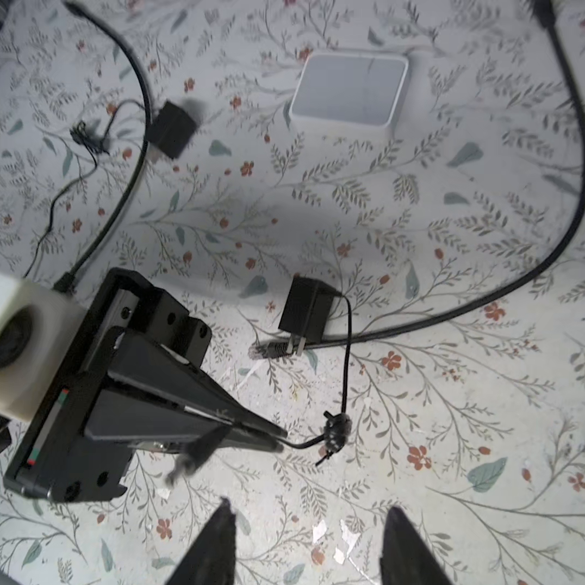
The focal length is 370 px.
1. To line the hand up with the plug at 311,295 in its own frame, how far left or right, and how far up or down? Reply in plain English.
Move 6 millimetres to the right and 39 millimetres down.
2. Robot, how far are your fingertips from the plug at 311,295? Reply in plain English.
The gap is 233 millimetres.
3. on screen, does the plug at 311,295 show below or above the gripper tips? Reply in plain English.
The plug at 311,295 appears above the gripper tips in the photo.
